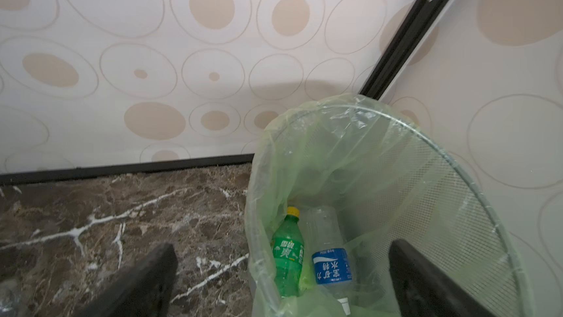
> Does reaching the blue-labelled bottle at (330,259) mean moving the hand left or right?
right
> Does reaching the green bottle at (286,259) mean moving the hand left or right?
right
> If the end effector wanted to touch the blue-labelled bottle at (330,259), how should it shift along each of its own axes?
9.0 cm right, 29.2 cm down, 19.1 cm forward
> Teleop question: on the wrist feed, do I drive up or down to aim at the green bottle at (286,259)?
down
